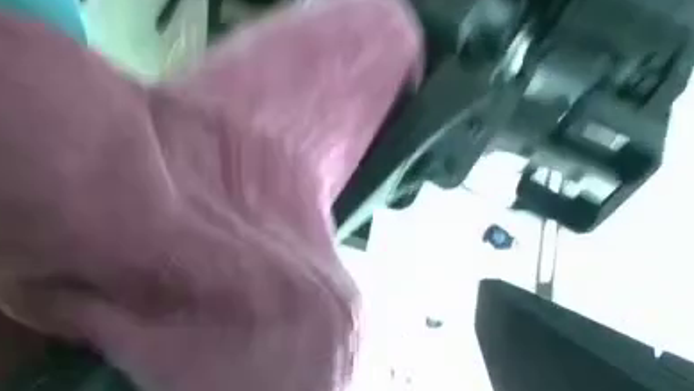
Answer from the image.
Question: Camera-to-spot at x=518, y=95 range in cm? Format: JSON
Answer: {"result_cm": 22.7}

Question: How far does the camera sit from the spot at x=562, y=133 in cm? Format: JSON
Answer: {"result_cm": 22.9}

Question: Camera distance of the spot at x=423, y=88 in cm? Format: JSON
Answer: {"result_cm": 20.3}

